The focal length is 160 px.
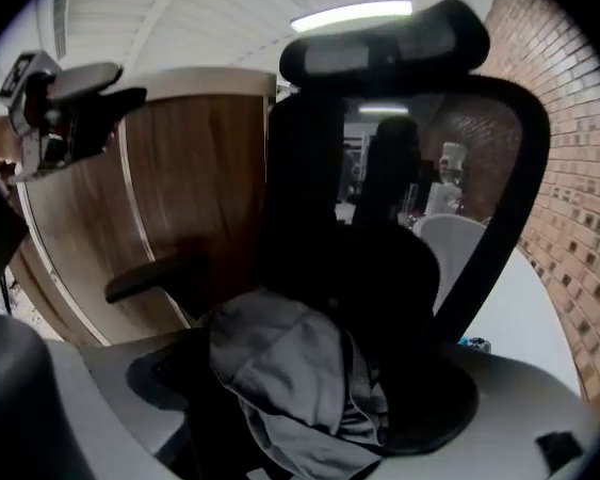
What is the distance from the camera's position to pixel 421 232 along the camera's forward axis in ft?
1.891

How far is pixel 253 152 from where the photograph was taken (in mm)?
368

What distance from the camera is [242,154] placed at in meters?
0.358

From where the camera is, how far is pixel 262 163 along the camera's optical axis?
0.390 m

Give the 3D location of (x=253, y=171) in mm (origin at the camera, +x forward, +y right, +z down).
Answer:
(387, -118, -176)

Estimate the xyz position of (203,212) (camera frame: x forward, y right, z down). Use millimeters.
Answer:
(368, -243, -71)

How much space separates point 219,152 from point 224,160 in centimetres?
2.4

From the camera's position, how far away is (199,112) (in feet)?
0.907

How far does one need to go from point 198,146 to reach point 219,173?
0.078 meters

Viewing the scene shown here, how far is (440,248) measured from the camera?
0.590 m

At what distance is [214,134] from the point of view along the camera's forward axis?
0.312m

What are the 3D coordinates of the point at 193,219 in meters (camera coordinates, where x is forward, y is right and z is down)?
(0.362, -0.268, -0.056)

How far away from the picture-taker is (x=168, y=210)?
328 millimetres

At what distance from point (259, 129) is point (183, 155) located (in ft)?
0.616

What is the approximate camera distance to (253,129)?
1.133ft
